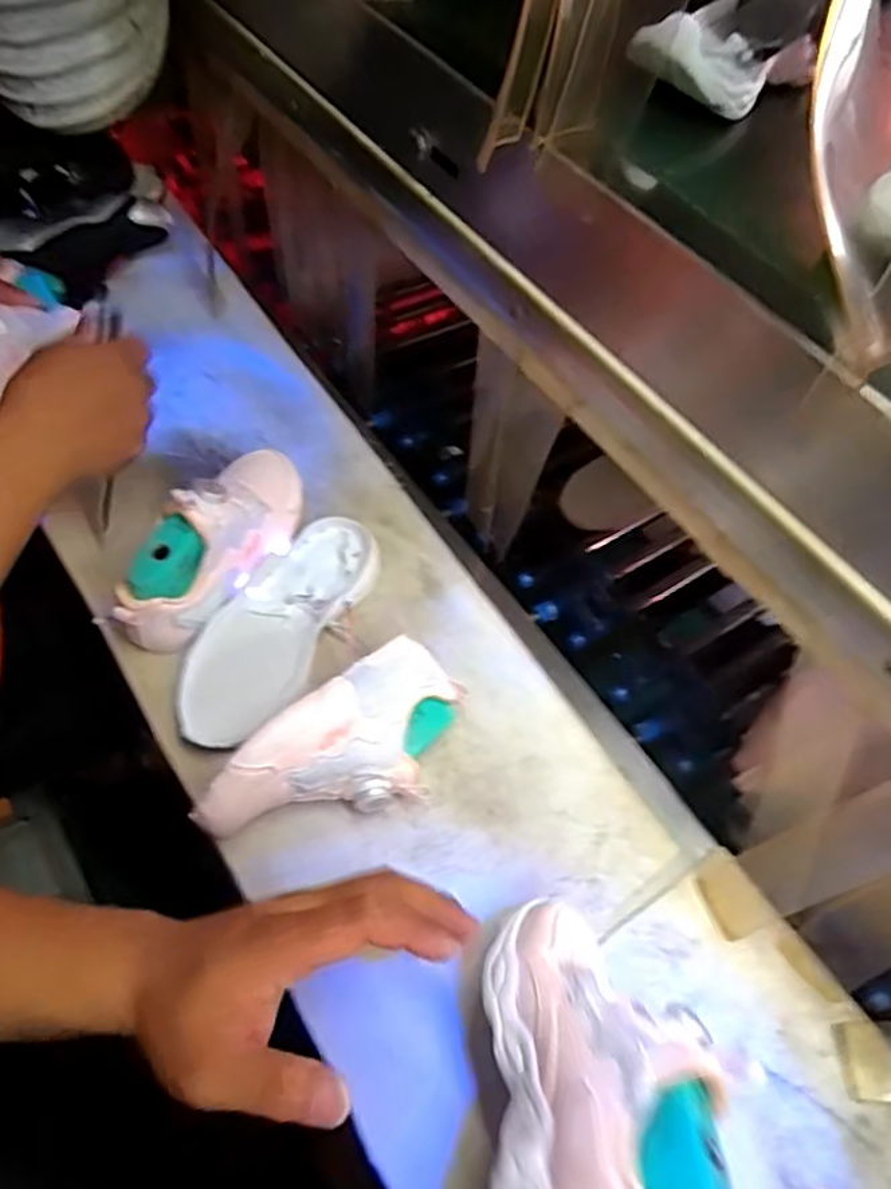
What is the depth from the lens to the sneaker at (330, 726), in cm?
51.6
